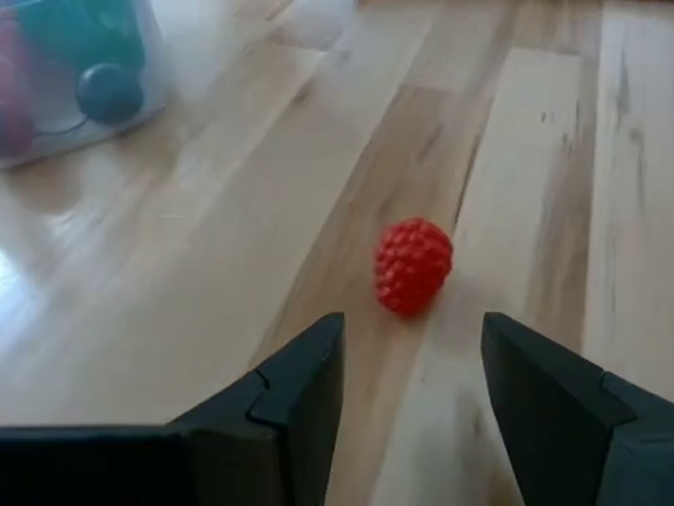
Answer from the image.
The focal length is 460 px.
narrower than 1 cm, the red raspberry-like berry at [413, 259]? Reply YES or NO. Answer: NO
